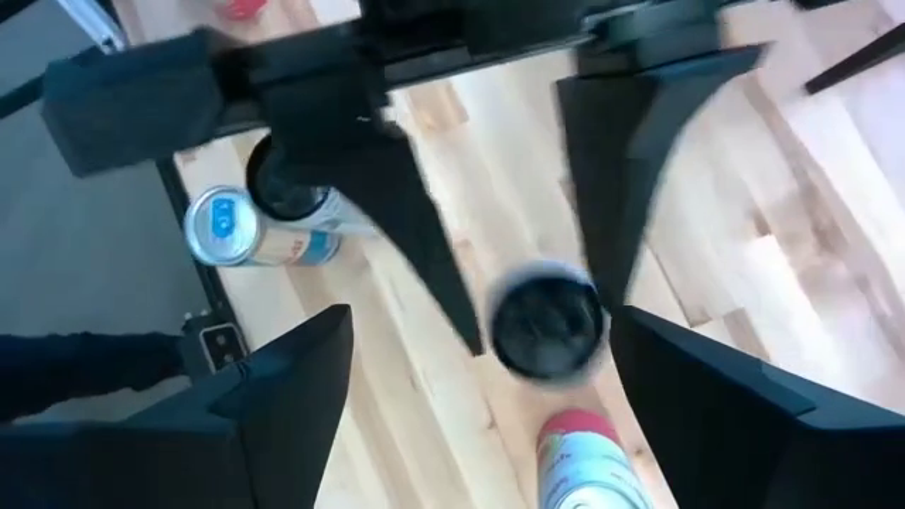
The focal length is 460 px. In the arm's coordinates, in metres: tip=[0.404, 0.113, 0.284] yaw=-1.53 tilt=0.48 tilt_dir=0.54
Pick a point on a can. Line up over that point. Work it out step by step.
Can: pixel (586, 474)
Spot straight below the gripper: (531, 305)
Gap right in the image ≈ 0.026 m
Gap up in the image ≈ -0.103 m
Image right, in the arm's axes = (cos(yaw), sin(yaw)) = (cos(-1.53), sin(-1.53)) = (0.041, -0.999)
Image up, in the arm's axes = (-sin(yaw), cos(yaw)) = (0.999, 0.041)
Move = gap right × image right + gap up × image up = 0.026 × (0.041, -0.999) + (-0.103) × (0.999, 0.041) = (-0.102, -0.030) m
Target = tip + move = (0.404, 0.113) + (-0.102, -0.030) = (0.302, 0.083) m
Length of the move = √((-0.102)² + (-0.030)²) = 0.106 m
Lined up before the move (within 0.02 m)? 0.106 ≥ 0.02, so no
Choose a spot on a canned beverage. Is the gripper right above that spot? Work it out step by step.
Canned beverage: pixel (234, 239)
Spot straight below the gripper: (531, 305)
Gap right in the image ≈ -0.189 m
Gap up in the image ≈ 0.038 m
Image right, in the arm's axes = (cos(yaw), sin(yaw)) = (cos(-1.53), sin(-1.53)) = (0.041, -0.999)
Image up, in the arm's axes = (-sin(yaw), cos(yaw)) = (0.999, 0.041)
Move = gap right × image right + gap up × image up = -0.189 × (0.041, -0.999) + 0.038 × (0.999, 0.041) = (0.030, 0.190) m
Target = tip + move = (0.404, 0.113) + (0.030, 0.190) = (0.434, 0.303) m
Length of the move = √(0.030² + 0.190²) = 0.192 m
Lined up (within 0.02 m)? 0.192 ≥ 0.02, so no
